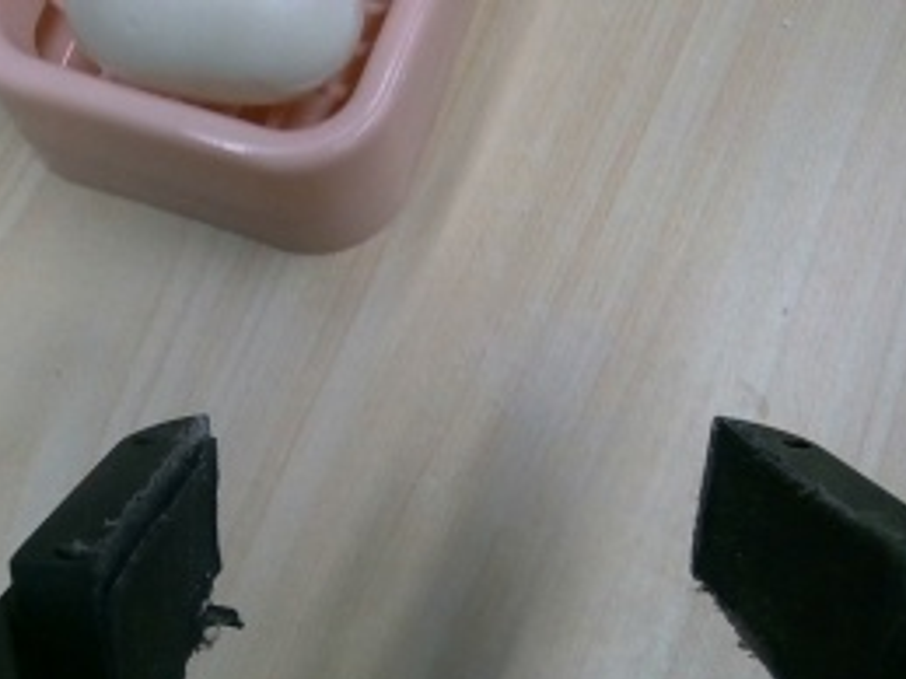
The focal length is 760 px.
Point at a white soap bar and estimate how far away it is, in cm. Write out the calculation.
Position in the image: (208, 50)
Endpoints: (89, 52), (351, 52)
Size in pixels = 351 - 89 = 262 px
Real size ≈ 4.4 cm
Distance from the camera = focal length * real size / size in pixels = 760 * 4.4 / 262 = 12.8 cm
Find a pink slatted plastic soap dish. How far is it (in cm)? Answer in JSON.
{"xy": [292, 173], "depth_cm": 12.9}
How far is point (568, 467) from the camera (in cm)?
15.1
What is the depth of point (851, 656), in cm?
7.3
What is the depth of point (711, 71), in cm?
16.5
